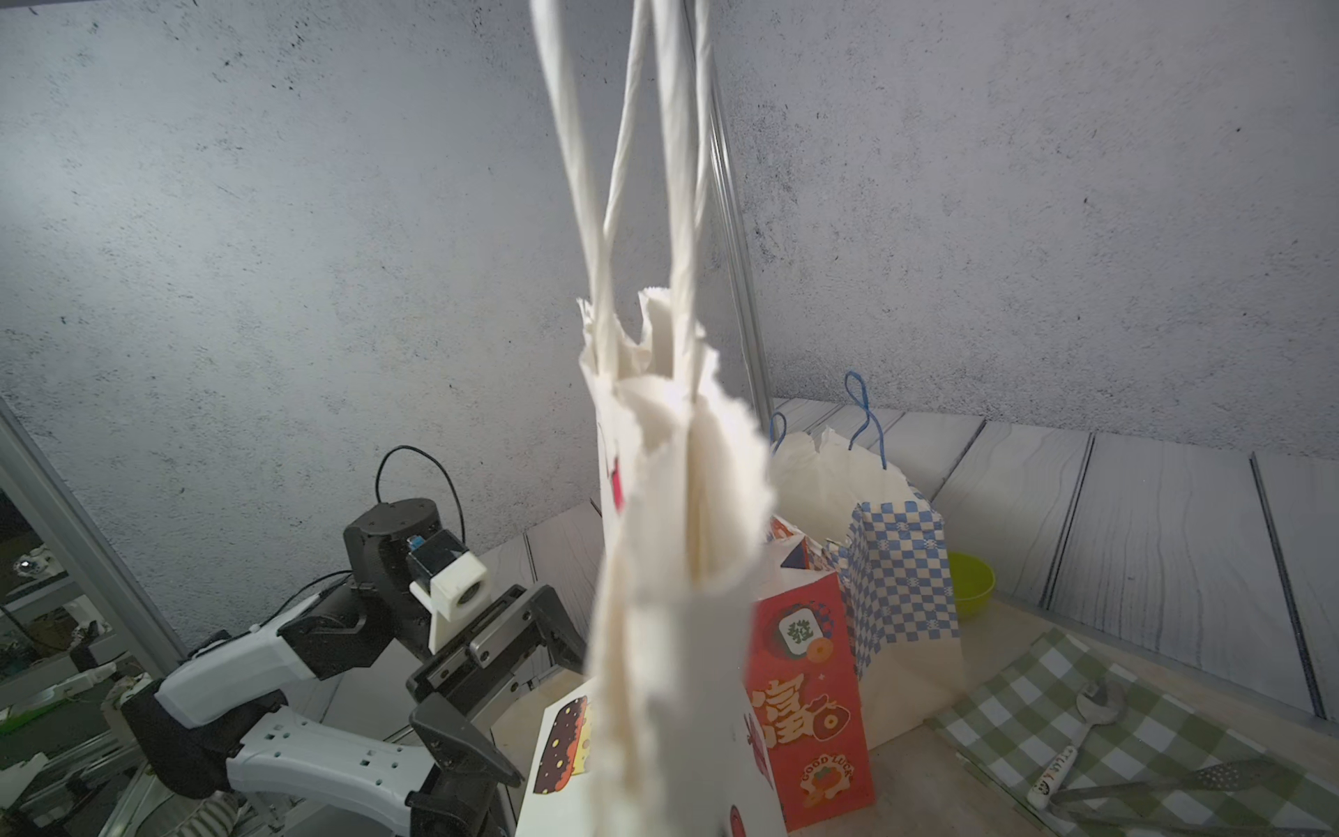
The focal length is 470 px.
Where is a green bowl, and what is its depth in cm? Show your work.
Position in the image: (968, 583)
Edge pixels: (969, 555), (979, 612)
Span in pixels = √((979 − 969)² + (612 − 555)²) = 58 px
Actual span ≈ 7.9 cm
Distance = focal length × actual span / span in pixels = 470 × 7.9 / 58 = 64.0 cm
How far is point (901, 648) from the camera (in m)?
0.531
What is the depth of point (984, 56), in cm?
50.1
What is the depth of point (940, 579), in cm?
49.7
